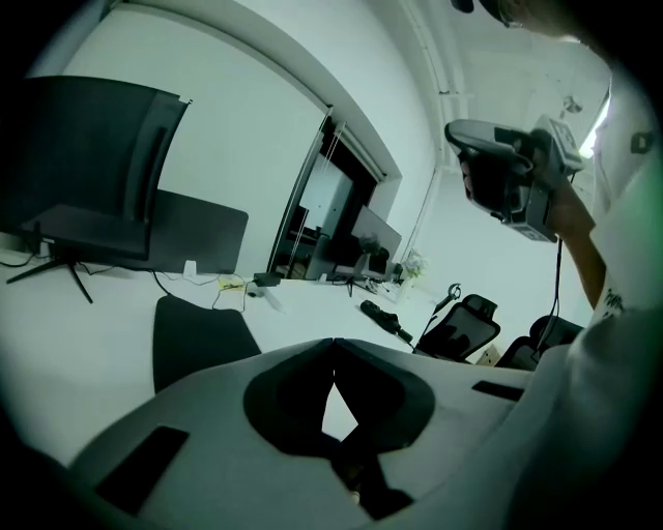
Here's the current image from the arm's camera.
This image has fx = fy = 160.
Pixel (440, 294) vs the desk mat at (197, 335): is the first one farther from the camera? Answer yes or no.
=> yes
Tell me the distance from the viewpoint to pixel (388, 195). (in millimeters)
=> 1396
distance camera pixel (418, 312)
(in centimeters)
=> 109.3
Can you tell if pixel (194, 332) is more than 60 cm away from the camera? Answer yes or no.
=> no
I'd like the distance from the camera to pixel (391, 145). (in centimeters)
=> 101.0
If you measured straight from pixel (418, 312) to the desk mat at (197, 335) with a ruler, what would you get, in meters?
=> 1.288
